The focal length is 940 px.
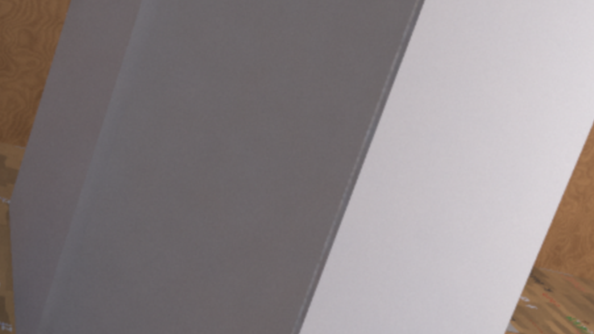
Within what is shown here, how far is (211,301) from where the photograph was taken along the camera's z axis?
636mm

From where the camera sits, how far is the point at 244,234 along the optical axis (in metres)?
0.619

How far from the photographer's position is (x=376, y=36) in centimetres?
56.0

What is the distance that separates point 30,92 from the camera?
1.258 metres

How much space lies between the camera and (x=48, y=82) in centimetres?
102.2

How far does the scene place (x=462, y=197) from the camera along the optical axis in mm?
705

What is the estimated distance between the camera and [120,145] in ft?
2.253
